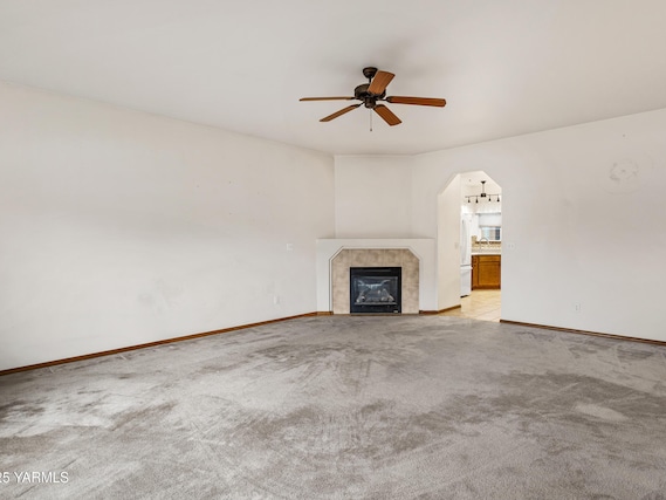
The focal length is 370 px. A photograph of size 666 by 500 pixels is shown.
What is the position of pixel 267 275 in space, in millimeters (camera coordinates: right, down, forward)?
(-950, 374, 5470)

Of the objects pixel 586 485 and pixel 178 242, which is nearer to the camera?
pixel 586 485

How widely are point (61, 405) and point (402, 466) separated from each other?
8.20 feet

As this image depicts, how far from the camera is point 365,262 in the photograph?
6.06 metres

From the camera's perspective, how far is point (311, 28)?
8.34 feet

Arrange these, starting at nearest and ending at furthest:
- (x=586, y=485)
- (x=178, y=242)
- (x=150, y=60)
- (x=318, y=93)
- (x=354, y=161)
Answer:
(x=586, y=485) < (x=150, y=60) < (x=318, y=93) < (x=178, y=242) < (x=354, y=161)

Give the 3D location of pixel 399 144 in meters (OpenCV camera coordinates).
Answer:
(1.01, -1.59, 5.60)

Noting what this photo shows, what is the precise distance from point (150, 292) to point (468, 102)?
411 cm

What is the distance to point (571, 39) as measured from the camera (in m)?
2.63

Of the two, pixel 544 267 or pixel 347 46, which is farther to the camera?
pixel 544 267

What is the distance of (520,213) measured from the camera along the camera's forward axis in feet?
17.1

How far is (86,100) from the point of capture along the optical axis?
3877mm

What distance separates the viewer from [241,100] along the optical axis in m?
3.88

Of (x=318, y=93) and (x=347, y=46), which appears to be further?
(x=318, y=93)

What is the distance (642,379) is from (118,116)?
18.5ft

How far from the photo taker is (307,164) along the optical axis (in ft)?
19.6

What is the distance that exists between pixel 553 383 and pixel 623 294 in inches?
86.4

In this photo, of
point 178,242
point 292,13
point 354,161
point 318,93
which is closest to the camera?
point 292,13

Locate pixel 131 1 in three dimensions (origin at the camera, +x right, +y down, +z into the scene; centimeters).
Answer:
(-121, -150, 228)

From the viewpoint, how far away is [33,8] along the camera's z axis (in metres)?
2.38

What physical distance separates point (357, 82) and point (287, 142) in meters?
2.35

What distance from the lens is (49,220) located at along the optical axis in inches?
145

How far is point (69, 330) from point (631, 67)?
5699 millimetres
